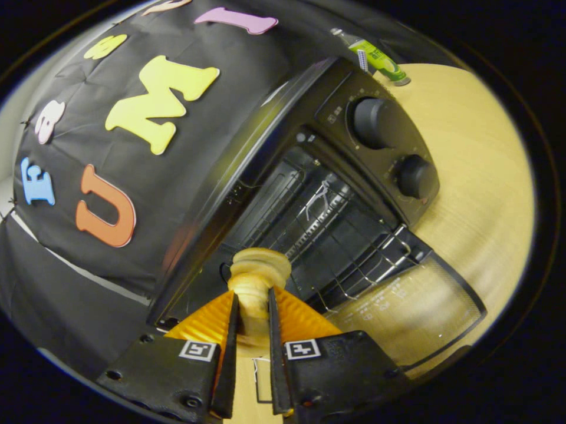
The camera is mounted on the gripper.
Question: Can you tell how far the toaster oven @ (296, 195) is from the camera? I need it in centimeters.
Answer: 30.5 cm

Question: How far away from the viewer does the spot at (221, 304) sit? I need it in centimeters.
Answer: 10.6 cm

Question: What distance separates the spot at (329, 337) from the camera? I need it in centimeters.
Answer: 6.5 cm

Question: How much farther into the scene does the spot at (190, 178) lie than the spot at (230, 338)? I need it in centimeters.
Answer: 43.9 cm

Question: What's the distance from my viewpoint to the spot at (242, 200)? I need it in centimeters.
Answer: 9.8 cm

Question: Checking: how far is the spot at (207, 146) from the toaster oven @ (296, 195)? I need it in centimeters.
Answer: 34.1 cm

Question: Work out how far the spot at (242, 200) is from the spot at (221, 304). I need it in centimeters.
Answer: 7.8 cm

